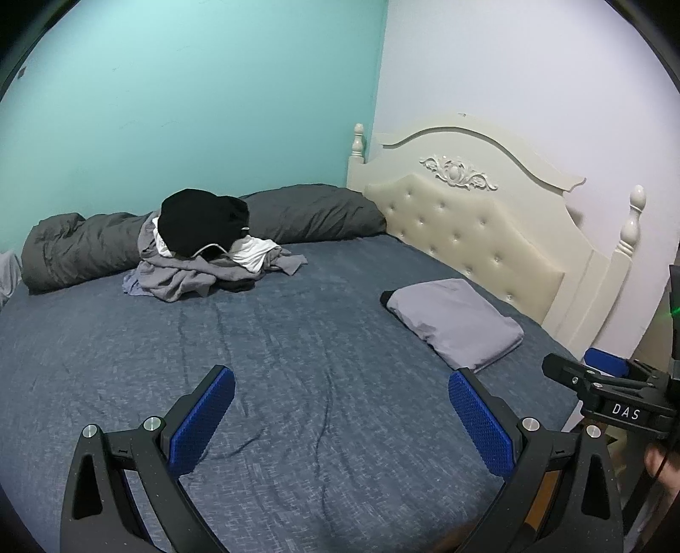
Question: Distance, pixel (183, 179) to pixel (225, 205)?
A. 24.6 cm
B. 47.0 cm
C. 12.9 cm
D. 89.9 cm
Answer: B

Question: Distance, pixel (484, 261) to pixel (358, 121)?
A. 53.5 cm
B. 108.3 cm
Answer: B

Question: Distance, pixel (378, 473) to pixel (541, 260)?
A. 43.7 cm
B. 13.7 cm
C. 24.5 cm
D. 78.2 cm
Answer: D

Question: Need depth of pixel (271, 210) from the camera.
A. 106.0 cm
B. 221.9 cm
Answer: A

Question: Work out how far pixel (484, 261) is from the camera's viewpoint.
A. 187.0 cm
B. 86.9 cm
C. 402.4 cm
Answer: B

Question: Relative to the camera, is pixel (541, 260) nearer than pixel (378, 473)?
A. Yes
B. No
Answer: B

